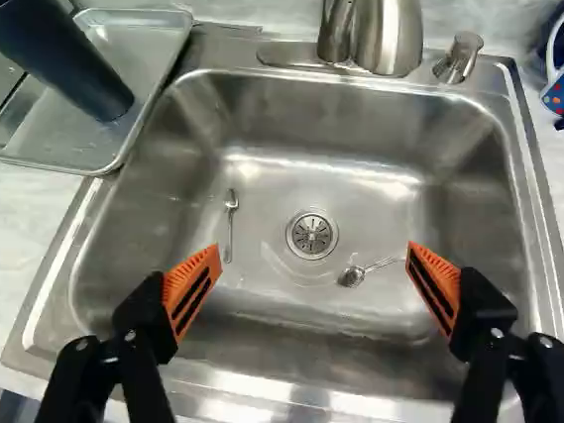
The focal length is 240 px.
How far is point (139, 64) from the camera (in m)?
0.40
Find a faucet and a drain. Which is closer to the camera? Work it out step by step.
Faucet: pixel (387, 7), depth: about 15.4 cm
Drain: pixel (311, 234), depth: about 51.4 cm
Comparison: 15.4 < 51.4
Closer to the camera: faucet
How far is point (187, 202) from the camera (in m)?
0.47
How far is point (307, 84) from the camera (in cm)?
39.9
